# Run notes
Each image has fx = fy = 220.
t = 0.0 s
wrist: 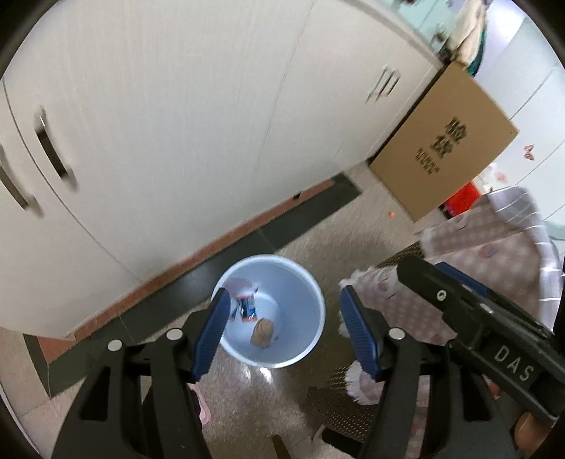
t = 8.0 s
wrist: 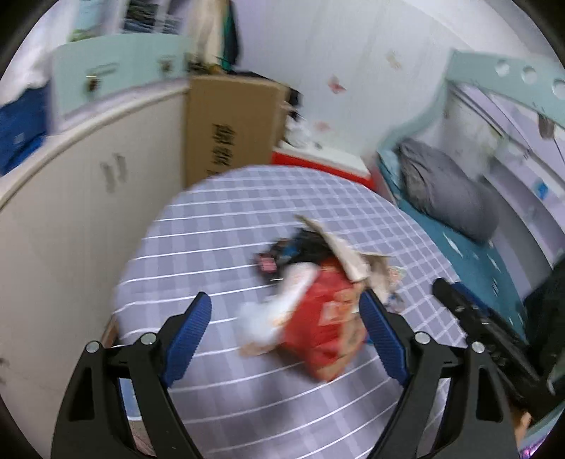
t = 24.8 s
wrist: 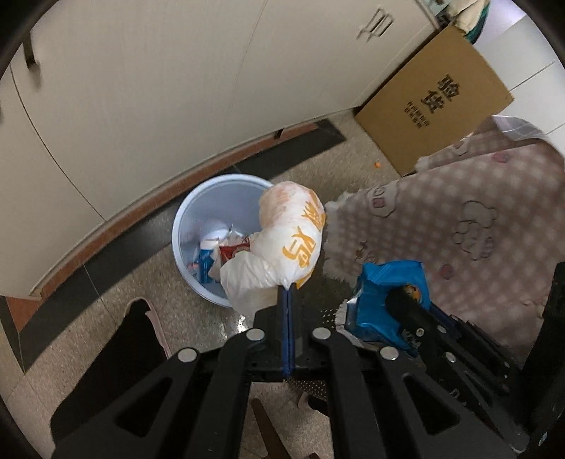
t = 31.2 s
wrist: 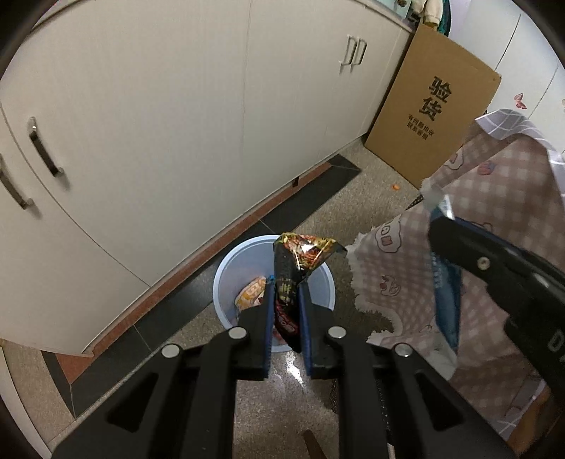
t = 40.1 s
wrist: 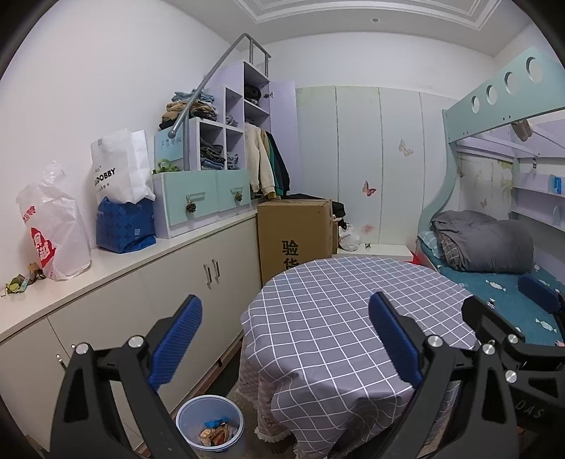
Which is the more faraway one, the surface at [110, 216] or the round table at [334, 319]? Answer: the surface at [110, 216]
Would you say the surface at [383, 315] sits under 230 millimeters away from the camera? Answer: yep
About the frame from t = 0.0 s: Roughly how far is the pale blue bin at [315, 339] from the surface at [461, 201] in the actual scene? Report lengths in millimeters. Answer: 1341 millimeters
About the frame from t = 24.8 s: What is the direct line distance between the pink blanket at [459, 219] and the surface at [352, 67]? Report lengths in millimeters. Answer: 665 millimeters
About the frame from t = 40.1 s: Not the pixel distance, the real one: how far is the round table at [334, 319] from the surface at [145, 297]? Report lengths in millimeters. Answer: 624 millimeters
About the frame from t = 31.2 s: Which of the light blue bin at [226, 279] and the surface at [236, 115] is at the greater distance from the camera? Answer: the light blue bin at [226, 279]
